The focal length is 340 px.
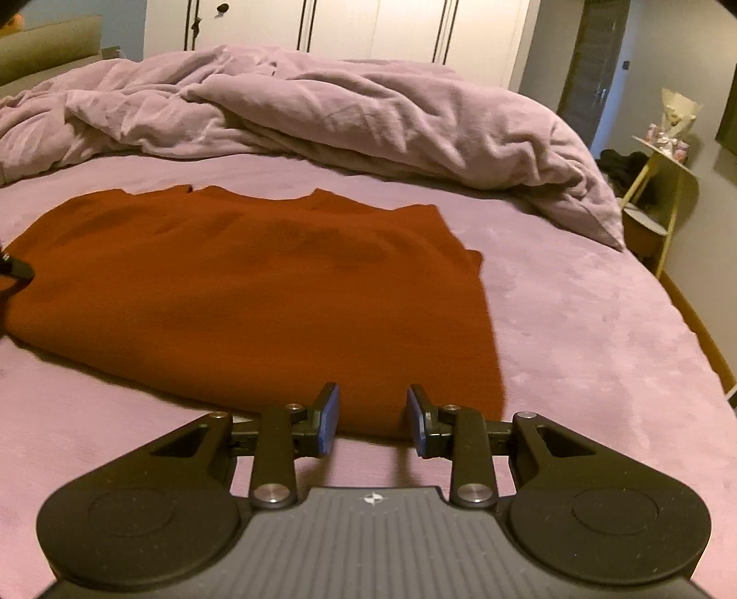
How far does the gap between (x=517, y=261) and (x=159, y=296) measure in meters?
0.322

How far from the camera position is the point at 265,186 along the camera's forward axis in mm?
399

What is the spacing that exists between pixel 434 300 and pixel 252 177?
12.92 inches

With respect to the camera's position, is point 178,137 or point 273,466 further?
point 178,137

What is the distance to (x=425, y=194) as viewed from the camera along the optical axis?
430 millimetres

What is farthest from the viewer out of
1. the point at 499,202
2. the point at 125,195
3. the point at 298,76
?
the point at 298,76

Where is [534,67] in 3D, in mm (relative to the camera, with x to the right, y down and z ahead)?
(1642, -2481, 2567)

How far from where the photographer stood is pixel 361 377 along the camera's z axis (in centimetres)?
17.8

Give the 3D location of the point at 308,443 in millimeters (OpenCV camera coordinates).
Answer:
(-18, 37, 90)

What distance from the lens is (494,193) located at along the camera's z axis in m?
0.461

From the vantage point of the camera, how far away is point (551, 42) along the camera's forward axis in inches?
91.55

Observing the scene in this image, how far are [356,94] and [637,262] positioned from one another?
1.624ft

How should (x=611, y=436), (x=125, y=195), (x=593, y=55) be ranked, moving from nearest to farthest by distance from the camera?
(x=611, y=436), (x=125, y=195), (x=593, y=55)

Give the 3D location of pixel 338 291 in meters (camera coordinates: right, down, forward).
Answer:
(-0.024, -0.013, 0.239)

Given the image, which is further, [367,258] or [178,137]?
[178,137]

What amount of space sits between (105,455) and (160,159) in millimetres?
547

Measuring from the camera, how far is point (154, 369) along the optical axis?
0.164 metres

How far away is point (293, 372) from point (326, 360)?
0.021m

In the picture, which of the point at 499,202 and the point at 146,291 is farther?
the point at 499,202

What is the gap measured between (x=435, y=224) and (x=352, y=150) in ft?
0.778

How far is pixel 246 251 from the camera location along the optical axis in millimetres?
259

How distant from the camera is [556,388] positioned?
0.689 feet

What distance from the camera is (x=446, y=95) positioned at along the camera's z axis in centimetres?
41.0
